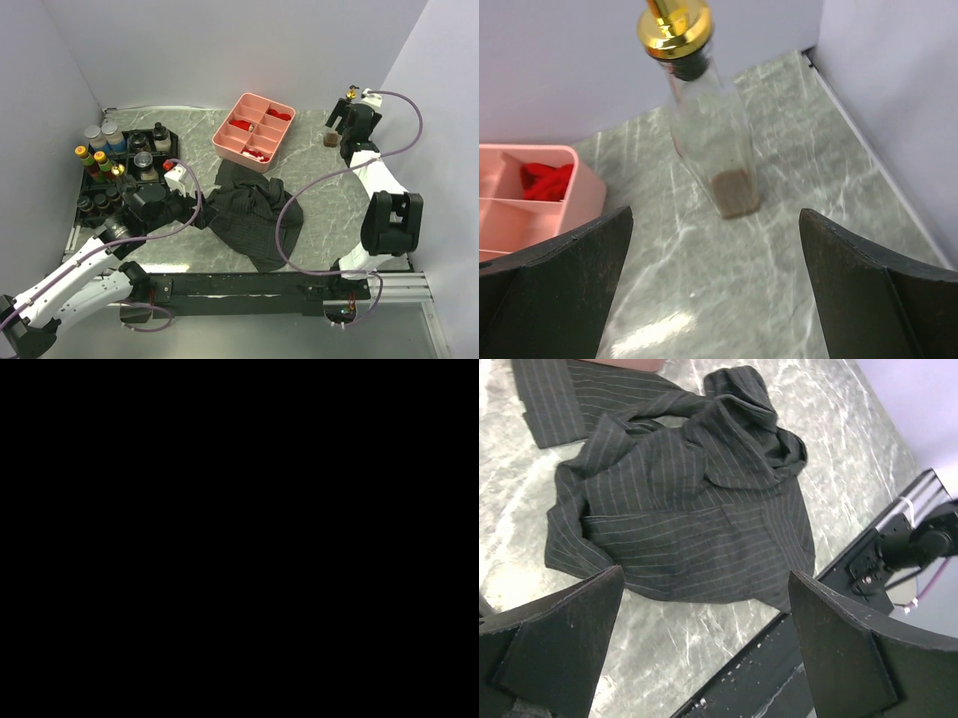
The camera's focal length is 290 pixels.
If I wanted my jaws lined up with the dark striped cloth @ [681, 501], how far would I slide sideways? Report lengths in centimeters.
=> 3.9 cm left
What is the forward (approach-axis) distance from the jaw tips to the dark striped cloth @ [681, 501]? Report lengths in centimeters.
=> Around 17.3 cm
